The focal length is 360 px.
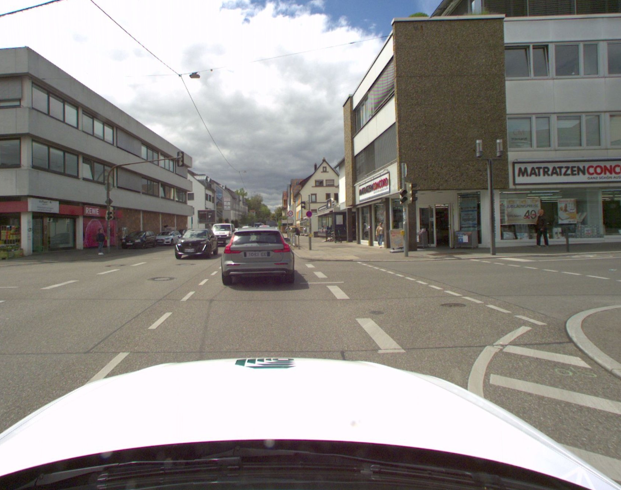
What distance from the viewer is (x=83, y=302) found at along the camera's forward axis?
6.72 m

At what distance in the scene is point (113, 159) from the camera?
28172mm

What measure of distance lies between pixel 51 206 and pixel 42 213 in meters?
0.70

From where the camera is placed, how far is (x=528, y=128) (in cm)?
1834

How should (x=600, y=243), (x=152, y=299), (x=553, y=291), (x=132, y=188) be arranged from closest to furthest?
(x=152, y=299) → (x=553, y=291) → (x=600, y=243) → (x=132, y=188)

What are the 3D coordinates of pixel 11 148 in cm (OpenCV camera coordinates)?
(-2070, -651, 2170)

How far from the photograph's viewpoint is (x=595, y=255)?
1463 cm

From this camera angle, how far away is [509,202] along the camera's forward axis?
18802 millimetres

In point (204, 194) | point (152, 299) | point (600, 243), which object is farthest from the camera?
point (204, 194)

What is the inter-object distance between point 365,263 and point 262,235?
17.0ft

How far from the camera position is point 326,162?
6655 centimetres

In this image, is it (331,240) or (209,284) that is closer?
(209,284)

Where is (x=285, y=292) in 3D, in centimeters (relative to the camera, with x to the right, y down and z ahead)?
(-62, 103, 805)

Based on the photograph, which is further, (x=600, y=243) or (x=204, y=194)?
(x=204, y=194)

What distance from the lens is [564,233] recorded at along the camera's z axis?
68.2 ft

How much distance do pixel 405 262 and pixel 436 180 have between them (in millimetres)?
5549

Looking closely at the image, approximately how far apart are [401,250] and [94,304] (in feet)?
46.1

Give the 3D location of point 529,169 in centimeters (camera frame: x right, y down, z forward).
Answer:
(993, -353, 1817)

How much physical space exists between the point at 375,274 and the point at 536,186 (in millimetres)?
12223

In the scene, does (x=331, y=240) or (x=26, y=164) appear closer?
(x=26, y=164)

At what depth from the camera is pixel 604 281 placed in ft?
29.1

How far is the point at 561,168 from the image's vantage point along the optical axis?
18443 millimetres

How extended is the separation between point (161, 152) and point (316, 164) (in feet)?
127
